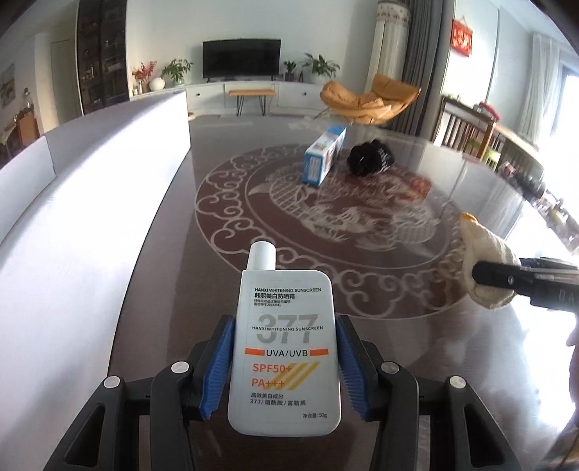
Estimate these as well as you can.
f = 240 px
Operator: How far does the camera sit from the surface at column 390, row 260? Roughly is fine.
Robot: ~19 centimeters.
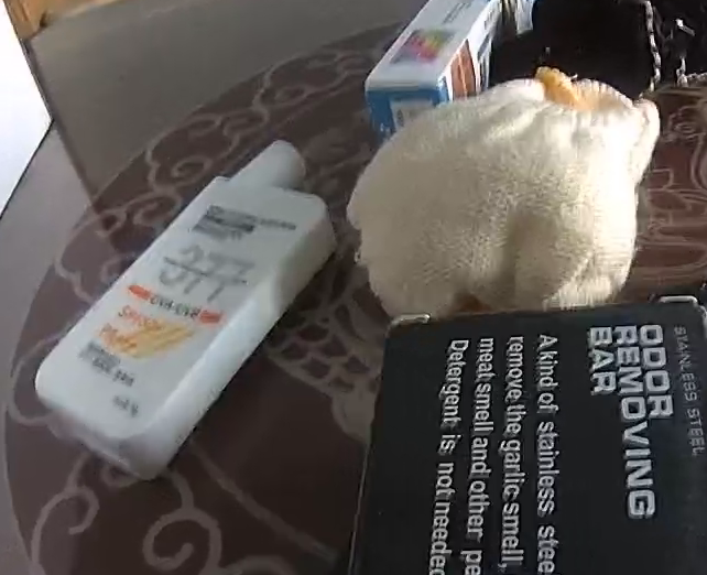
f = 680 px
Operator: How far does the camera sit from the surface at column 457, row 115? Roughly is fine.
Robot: ~15 centimeters.
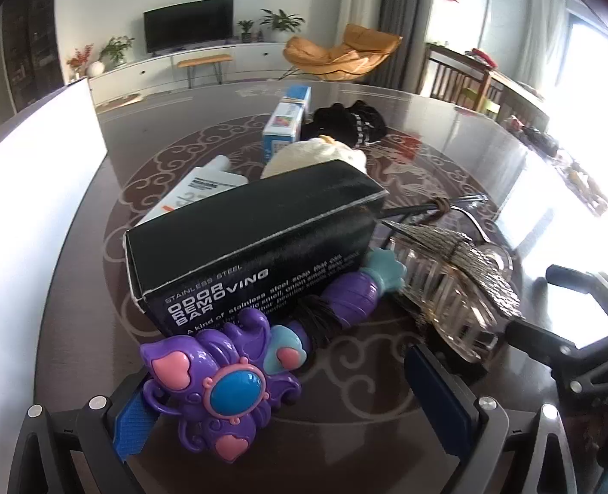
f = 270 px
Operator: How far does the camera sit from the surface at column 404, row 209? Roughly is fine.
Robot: ~17 centimeters.
